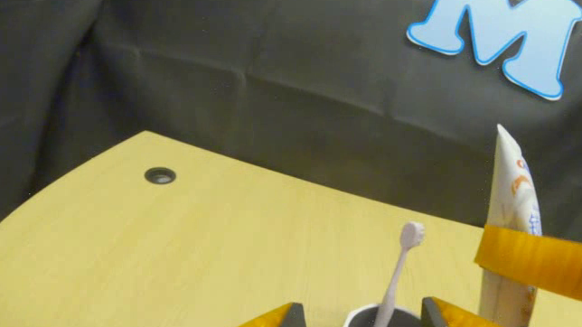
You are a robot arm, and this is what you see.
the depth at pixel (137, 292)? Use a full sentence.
Pixel (137, 292) sits 272 millimetres from the camera.

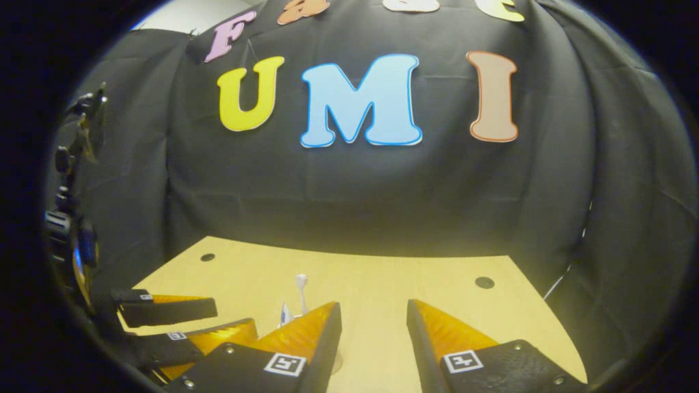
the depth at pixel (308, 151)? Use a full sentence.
Pixel (308, 151) sits 671 millimetres from the camera.

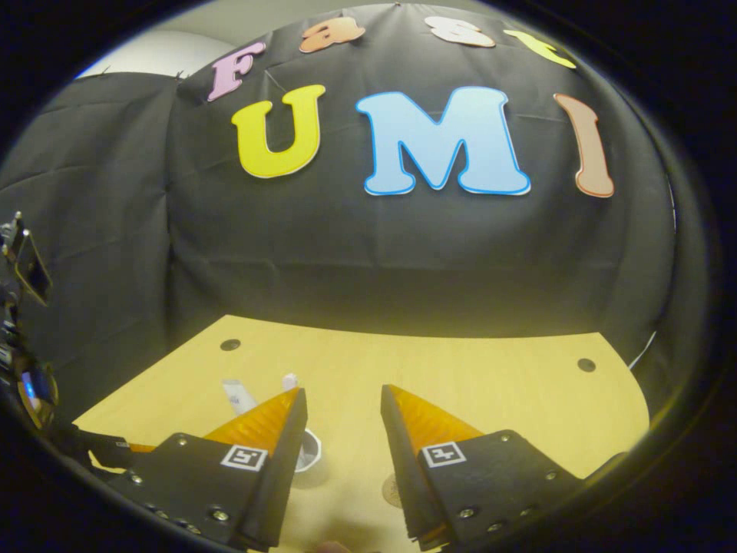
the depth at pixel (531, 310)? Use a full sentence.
Pixel (531, 310) sits 501 millimetres from the camera.

